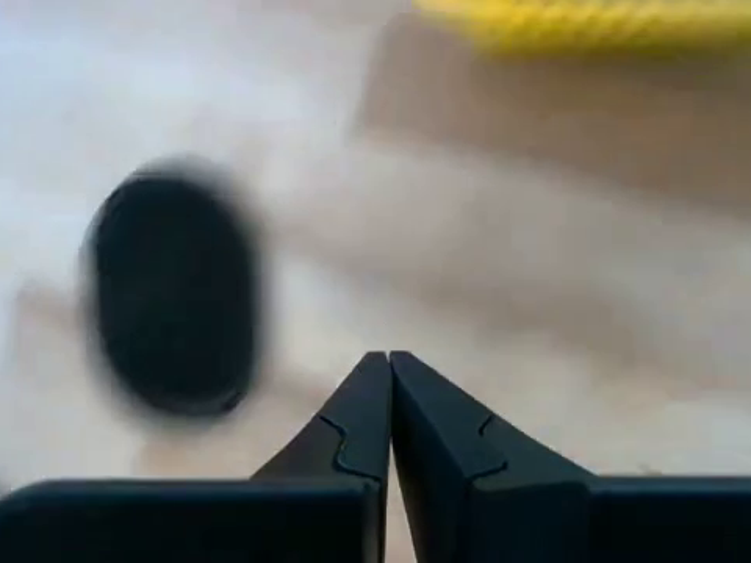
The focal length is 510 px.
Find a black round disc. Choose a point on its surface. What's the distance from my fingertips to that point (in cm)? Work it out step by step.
Where the fingertips would meet: pixel (397, 368), depth ≈ 10.9 cm
Black round disc: pixel (171, 297), depth ≈ 19.3 cm
Forward = object depth - fingertip depth = 19.3 - 10.9 = 8.4 cm
Right of the fingertips ≈ -7.8 cm
Down from the fingertips ≈ -1.2 cm
Distance = sqrt(forward^2 + right^2 + down^2) = sqrt(8.4^2 + (-7.8)^2 + (-1.2)^2) = 11.5 cm
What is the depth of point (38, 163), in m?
0.206
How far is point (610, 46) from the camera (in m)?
0.159
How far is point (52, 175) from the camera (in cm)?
20.5
